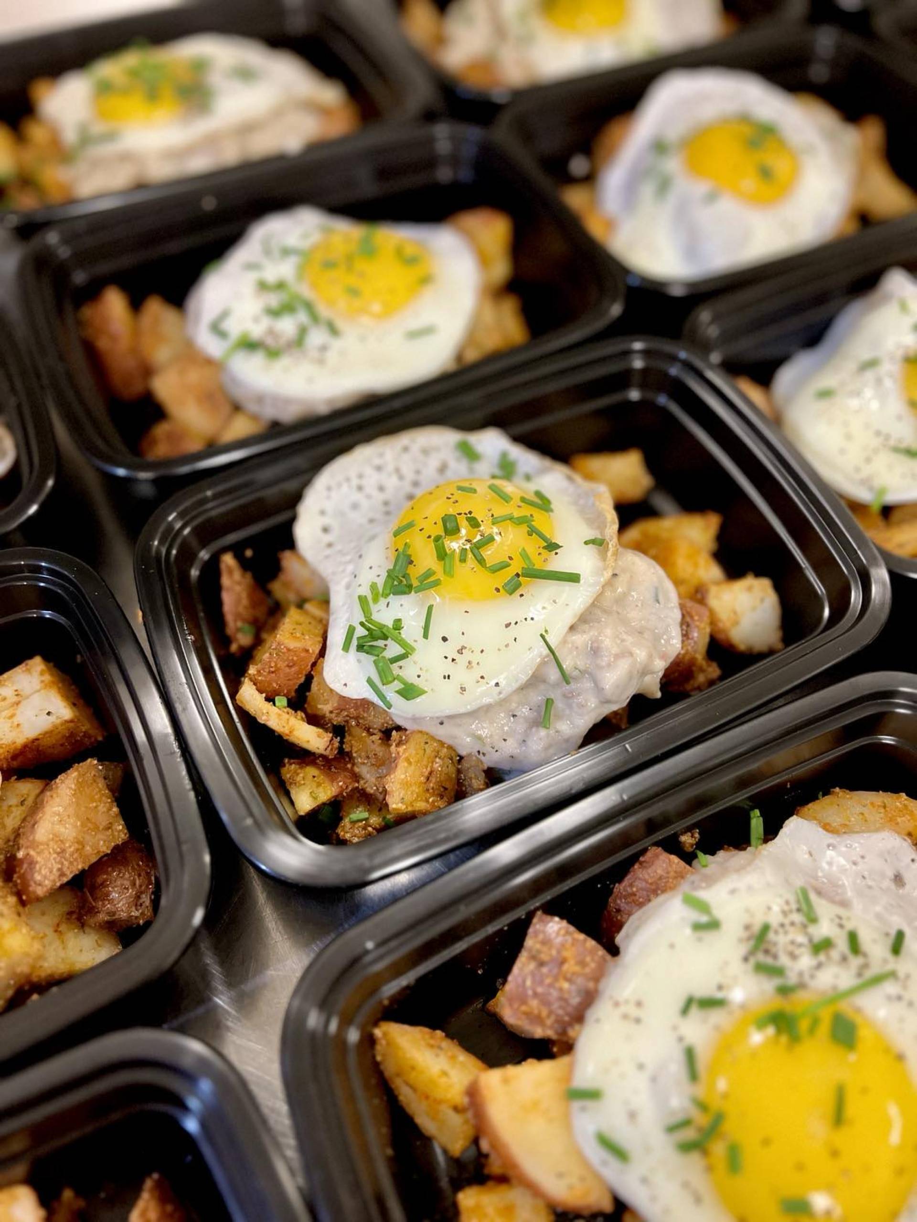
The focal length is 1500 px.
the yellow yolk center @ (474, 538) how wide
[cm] Best guess: 4.4 cm.
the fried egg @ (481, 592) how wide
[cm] Best guess: 8.4 cm.
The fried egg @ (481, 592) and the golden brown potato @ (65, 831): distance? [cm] It's about 12.6 cm.
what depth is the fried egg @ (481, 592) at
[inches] About 15.9 in from the camera.
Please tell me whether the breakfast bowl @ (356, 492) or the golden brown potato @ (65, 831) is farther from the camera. The breakfast bowl is farther.
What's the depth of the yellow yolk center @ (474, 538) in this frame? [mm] I'd estimate 408 mm.
